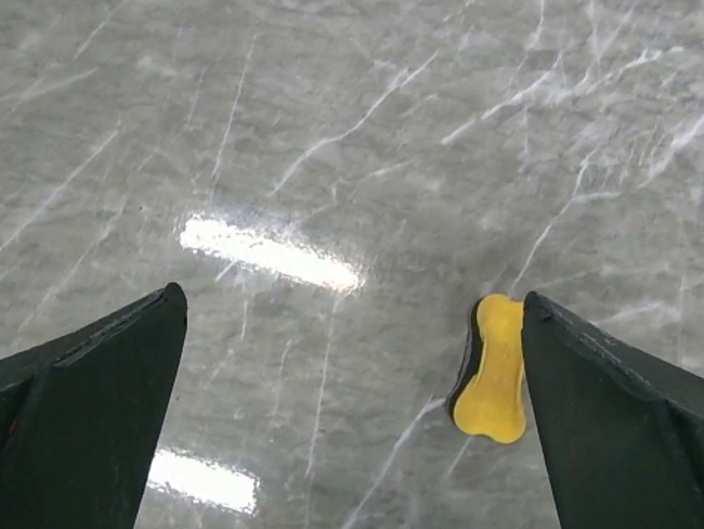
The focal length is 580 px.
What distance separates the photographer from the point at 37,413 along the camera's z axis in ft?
0.286

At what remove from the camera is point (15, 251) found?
318mm

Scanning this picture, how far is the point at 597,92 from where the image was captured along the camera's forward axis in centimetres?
34.3

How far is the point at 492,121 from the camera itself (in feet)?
1.108

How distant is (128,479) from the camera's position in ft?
0.395

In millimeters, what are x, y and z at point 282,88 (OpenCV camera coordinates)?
(-40, -103, 336)

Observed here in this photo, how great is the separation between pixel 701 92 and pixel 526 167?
4.95 inches

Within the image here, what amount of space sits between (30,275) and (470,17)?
293 millimetres

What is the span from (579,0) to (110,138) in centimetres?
29.6

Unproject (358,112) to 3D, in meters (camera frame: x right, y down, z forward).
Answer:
(0.004, -0.089, 0.335)

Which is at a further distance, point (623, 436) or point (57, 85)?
point (57, 85)

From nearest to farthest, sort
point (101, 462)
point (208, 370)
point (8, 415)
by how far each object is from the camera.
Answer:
point (8, 415) < point (101, 462) < point (208, 370)

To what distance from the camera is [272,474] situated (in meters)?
0.308

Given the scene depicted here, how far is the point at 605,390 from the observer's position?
0.095m

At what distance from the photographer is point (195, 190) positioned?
12.84 inches

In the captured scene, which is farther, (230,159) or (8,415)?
(230,159)

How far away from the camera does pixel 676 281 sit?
1.079 feet

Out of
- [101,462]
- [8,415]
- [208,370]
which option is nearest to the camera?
[8,415]

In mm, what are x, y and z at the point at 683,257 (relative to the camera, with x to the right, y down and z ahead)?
(194, -4, 331)

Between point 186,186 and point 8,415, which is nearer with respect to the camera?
point 8,415

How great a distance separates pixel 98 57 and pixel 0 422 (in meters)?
0.308

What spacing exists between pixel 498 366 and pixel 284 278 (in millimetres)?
123

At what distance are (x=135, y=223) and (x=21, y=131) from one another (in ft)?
0.277
